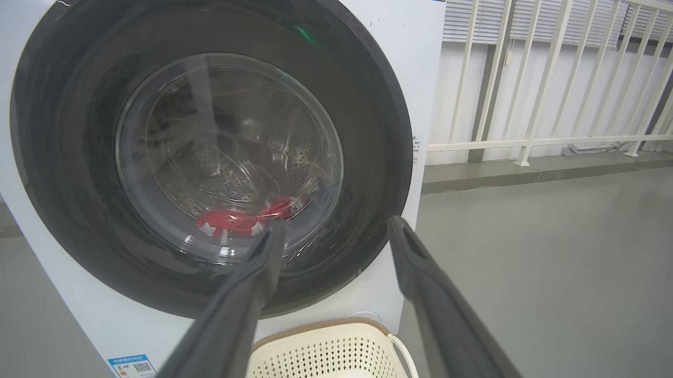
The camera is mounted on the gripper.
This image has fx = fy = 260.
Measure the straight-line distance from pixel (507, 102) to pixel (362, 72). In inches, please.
about 61.5 in
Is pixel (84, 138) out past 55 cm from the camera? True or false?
false
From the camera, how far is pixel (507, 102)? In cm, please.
about 146.9 cm
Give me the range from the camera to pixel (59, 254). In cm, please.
about 33.5 cm
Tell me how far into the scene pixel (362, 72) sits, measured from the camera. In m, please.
about 0.300 m
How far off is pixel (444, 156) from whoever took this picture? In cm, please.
about 157.0 cm
